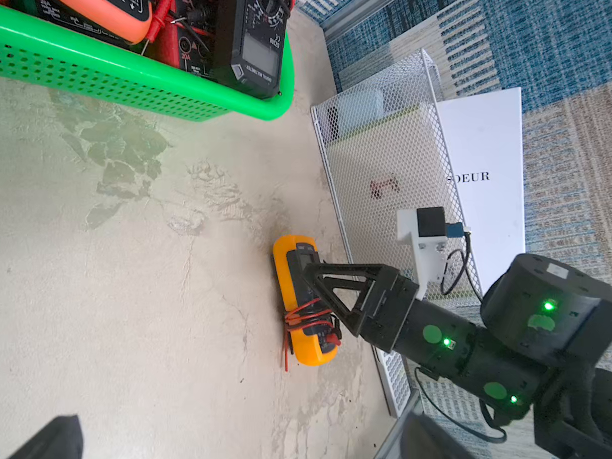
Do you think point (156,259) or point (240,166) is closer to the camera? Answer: point (156,259)
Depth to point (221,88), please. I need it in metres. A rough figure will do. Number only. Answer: 0.24
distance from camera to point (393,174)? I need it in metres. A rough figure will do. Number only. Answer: 0.54
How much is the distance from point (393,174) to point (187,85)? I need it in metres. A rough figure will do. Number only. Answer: 0.38
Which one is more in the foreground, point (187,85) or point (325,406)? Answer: point (187,85)
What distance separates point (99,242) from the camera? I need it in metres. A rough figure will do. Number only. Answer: 0.23
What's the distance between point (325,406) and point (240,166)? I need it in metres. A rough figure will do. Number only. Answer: 0.30
